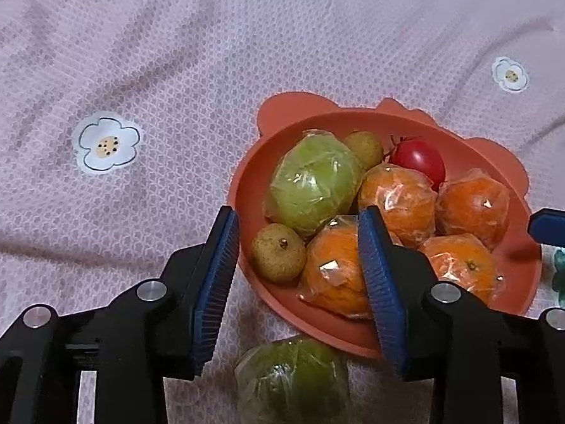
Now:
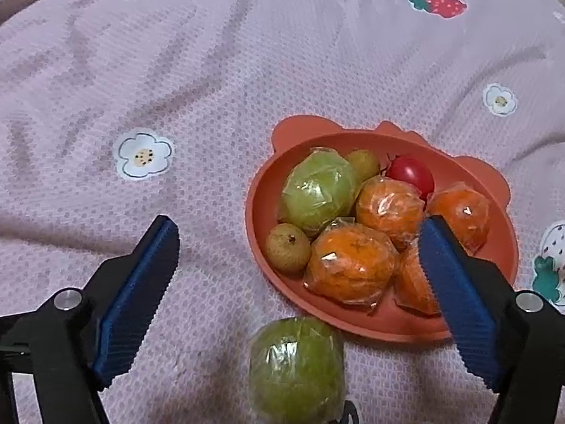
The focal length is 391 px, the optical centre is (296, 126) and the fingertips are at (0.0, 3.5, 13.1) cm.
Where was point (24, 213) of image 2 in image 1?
out of view
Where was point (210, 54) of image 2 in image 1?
[185, 23]
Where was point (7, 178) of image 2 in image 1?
out of view
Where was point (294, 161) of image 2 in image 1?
[285, 147]
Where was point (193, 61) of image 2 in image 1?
[166, 32]
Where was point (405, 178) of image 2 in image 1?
[414, 165]
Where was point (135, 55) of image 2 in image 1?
[101, 27]
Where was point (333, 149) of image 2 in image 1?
[329, 132]
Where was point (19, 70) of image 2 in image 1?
out of view
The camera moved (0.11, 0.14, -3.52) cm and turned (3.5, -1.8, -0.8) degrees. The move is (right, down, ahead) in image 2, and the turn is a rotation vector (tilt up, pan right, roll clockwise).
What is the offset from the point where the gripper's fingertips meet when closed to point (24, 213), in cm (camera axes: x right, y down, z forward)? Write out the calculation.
In image 1: out of view, so can't triangulate
Estimated depth ~ 16.0 cm
Right of the camera ~ -13.9 cm
Down from the camera ~ 4.5 cm
Offset = (right, down, depth) - fingertips = (-13.9, 4.5, 16.0) - (0.0, 3.5, 13.1) = (-13.9, 1.0, 2.9) cm
Between the fingers? no
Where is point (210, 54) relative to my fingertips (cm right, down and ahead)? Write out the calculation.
In image 1: (185, 23)
Lens distortion: small
With the camera's turn undone = (185, 23) rotated by (-3.5, 1.8, 0.8) degrees = (201, 47)
Shift in x = 201 - 210 = -9 px, too small to triangulate
Estimated depth ~ 26.5 cm
Right of the camera ~ -6.0 cm
Down from the camera ~ -5.0 cm
Offset = (right, down, depth) - fingertips = (-6.0, -5.0, 26.5) - (0.0, 3.5, 13.1) = (-6.0, -8.5, 13.4) cm
Between the fingers? no
